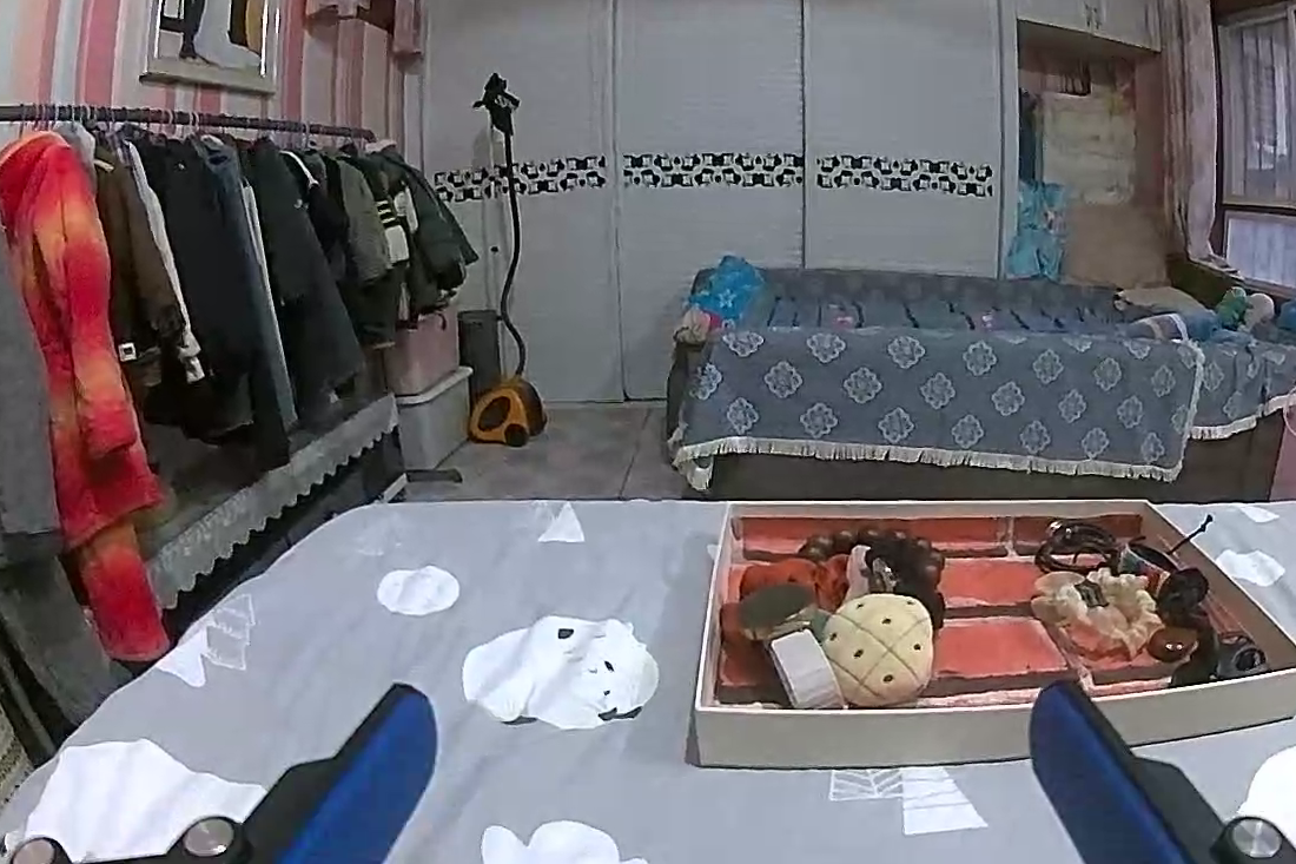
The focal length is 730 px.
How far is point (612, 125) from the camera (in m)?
3.25
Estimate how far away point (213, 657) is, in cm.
35.1
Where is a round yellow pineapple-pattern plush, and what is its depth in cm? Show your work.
Pixel: (880, 642)
Endpoints: (825, 650), (933, 650)
Span in pixels = 933 − 825 = 108 px
Physical span ≈ 5.3 cm
Depth = focal length × physical span / span in pixels = 730 × 5.3 / 108 = 35.8 cm
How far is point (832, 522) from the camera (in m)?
0.52
